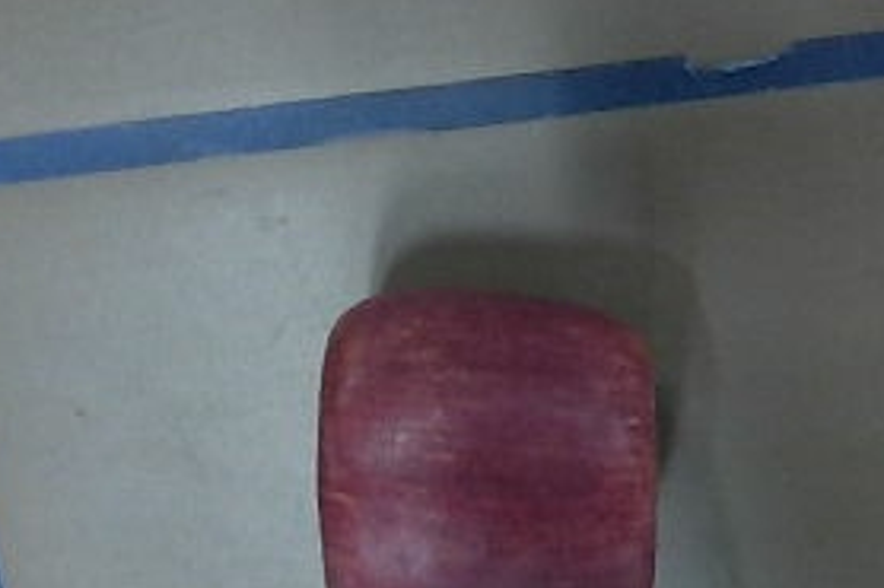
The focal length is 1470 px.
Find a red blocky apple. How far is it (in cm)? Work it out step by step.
Pixel: (484, 417)
Endpoints: (319, 481), (656, 481)
Size in the image = 656 - 319 = 337 px
Real size ~ 6.3 cm
Distance = focal length * real size / size in the image = 1470 * 6.3 / 337 = 27.5 cm
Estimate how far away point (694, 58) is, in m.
0.314
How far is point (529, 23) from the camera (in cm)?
31.3
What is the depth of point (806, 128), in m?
0.317
